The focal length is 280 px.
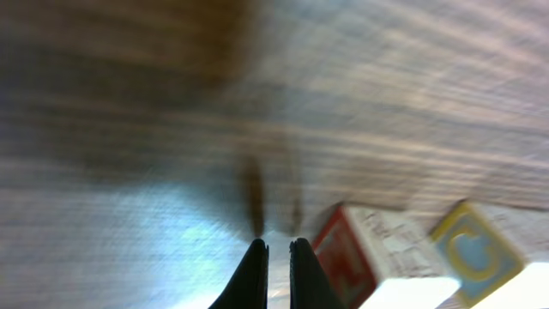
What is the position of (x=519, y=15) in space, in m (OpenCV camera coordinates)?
(0.059, -0.034, 0.067)

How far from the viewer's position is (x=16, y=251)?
8.1 centimetres

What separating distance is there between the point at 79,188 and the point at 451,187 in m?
0.12

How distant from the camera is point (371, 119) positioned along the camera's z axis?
0.08 meters

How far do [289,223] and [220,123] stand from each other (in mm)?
47

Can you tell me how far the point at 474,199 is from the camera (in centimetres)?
11.2

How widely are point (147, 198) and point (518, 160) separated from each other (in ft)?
0.42

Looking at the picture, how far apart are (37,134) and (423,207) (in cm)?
12.3

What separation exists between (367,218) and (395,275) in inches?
0.84

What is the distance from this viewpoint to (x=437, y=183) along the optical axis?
0.10m

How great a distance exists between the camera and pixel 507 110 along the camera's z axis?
0.09m

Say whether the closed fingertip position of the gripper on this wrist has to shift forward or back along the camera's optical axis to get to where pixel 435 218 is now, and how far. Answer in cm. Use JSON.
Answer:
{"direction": "forward", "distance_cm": 1.9}

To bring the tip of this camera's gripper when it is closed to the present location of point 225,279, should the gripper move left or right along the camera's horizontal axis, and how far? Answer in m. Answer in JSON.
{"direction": "left", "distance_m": 0.019}

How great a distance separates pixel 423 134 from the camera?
85 mm

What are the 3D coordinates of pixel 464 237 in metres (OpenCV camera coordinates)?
(0.073, 0.032, 0.107)

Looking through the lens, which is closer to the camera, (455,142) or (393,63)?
(393,63)

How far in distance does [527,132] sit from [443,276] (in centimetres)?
5.7

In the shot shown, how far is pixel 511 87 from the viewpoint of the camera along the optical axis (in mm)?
81

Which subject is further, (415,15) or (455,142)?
(455,142)

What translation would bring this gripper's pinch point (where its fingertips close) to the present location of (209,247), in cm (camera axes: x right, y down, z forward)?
(-2.2, -0.2, 0.2)

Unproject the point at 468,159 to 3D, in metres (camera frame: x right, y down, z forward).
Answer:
(0.067, 0.001, 0.096)

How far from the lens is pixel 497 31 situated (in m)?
0.07

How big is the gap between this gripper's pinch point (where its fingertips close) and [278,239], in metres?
0.008

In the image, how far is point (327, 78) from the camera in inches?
2.65

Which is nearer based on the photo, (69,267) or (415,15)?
(415,15)
